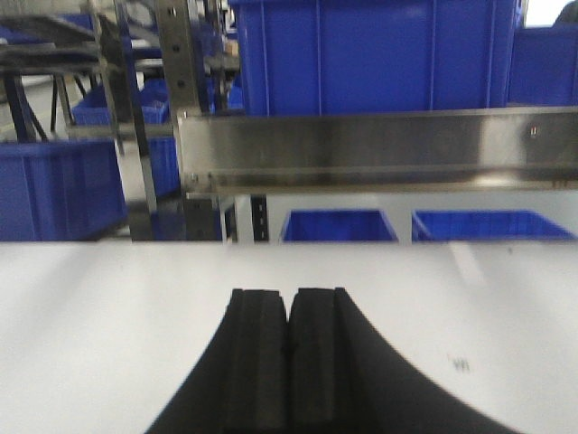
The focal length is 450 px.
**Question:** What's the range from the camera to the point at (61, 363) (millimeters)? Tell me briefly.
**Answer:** The point at (61, 363) lies at roughly 413 mm from the camera.

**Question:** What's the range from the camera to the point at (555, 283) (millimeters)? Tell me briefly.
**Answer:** The point at (555, 283) lies at roughly 514 mm from the camera.

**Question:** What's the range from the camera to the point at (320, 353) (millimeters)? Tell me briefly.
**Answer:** The point at (320, 353) lies at roughly 90 mm from the camera.

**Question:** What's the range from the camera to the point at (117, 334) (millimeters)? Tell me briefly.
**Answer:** The point at (117, 334) lies at roughly 448 mm from the camera.

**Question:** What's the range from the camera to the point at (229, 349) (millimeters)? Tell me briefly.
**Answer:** The point at (229, 349) lies at roughly 88 mm from the camera.

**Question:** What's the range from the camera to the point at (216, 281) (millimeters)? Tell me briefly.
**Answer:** The point at (216, 281) lies at roughly 533 mm from the camera.

